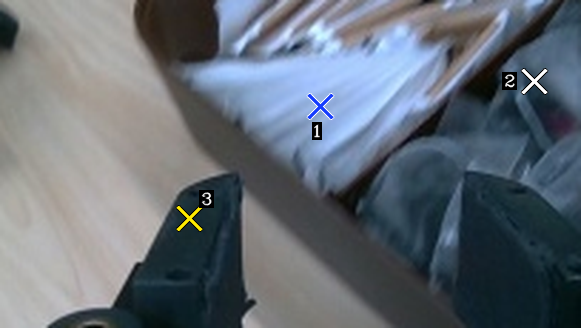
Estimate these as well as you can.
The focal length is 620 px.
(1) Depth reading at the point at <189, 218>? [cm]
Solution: 8.8
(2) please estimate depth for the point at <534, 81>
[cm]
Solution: 19.5
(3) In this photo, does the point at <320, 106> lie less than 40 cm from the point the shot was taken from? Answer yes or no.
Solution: Yes.
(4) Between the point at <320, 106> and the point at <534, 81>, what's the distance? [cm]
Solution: 6.9
